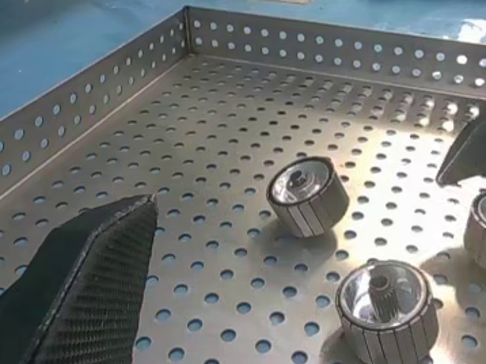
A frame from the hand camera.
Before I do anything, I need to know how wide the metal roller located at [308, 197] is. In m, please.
About 0.033 m

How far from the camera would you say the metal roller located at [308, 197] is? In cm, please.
About 23.7 cm

